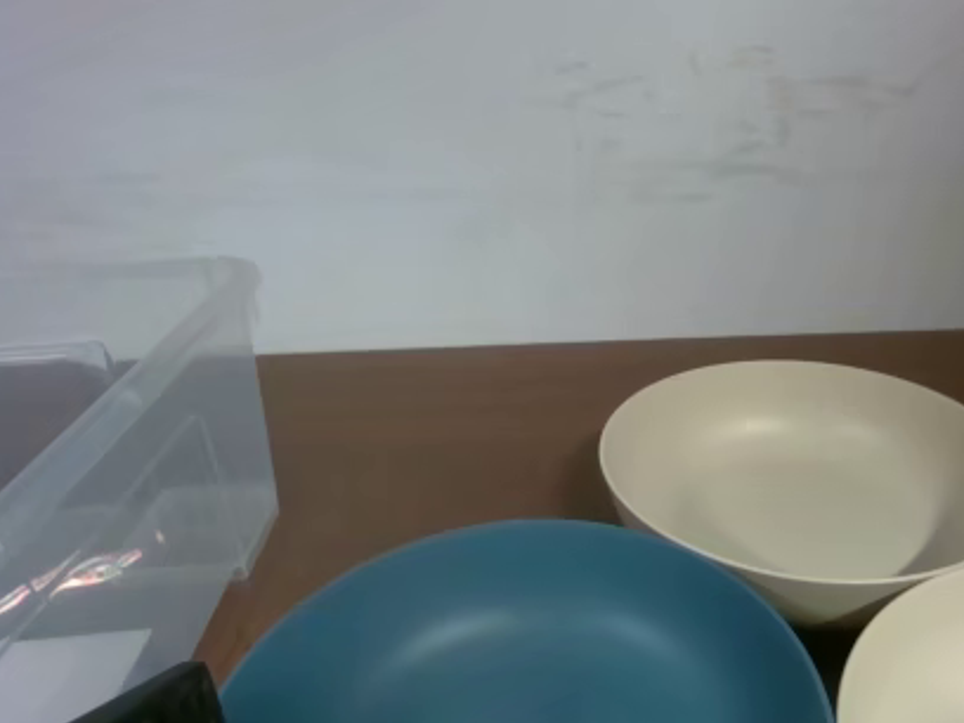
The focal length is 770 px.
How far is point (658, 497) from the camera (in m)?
0.406
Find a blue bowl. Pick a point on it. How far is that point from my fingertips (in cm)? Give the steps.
Where the fingertips would meet: pixel (587, 704), depth ≈ 9.5 cm
Blue bowl: pixel (535, 688), depth ≈ 31.1 cm
Forward = object depth - fingertip depth = 31.1 - 9.5 = 21.6 cm
Right of the fingertips ≈ -2.2 cm
Down from the fingertips ≈ 7.3 cm
Total distance = √(forward² + right² + down²) = √(21.6² + (-2.2)² + 7.3²) = 22.9 cm
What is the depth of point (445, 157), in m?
0.557
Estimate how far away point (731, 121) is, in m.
0.545
